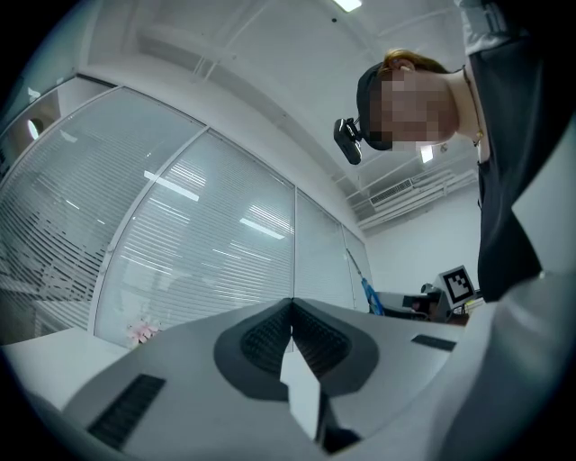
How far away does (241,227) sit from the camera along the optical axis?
2.833 ft

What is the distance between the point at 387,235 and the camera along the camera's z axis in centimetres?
253.9

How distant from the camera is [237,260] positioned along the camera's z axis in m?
0.76

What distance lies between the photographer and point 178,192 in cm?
63.8

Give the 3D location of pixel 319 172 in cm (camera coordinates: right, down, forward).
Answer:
(53.1, -102.1, 225.7)

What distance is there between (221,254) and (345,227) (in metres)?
1.98

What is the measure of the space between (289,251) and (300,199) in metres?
0.67

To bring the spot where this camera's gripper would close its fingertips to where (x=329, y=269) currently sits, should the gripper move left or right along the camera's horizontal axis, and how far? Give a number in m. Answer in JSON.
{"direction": "right", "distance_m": 0.431}

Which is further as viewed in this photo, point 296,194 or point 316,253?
point 296,194

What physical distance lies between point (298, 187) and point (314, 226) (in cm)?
48.6

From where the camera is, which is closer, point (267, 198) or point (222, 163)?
point (222, 163)

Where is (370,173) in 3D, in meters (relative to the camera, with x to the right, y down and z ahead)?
(1.612, -1.130, 2.343)

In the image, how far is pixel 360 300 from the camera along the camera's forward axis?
5.472 feet

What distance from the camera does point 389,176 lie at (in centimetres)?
231.5

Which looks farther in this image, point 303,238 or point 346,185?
point 346,185

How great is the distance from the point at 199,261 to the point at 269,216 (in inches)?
24.26

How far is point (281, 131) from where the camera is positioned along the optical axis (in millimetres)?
1869

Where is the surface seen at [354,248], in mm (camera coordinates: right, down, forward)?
(1103, 302, 2160)

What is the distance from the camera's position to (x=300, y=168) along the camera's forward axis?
177.0 cm

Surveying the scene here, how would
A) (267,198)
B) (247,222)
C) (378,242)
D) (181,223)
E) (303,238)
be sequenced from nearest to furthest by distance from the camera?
(181,223), (247,222), (267,198), (303,238), (378,242)

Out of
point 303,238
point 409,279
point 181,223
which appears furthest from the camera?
point 409,279

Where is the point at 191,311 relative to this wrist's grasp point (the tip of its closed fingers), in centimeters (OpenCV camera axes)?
(-46.4, 32.5, 38.9)

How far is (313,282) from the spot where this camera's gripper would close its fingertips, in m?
1.12

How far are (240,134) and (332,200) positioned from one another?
5.386 ft

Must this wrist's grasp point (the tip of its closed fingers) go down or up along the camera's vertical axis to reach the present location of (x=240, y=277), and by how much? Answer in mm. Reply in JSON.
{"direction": "down", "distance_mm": 221}

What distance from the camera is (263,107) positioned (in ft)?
5.19

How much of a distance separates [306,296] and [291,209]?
2.621ft
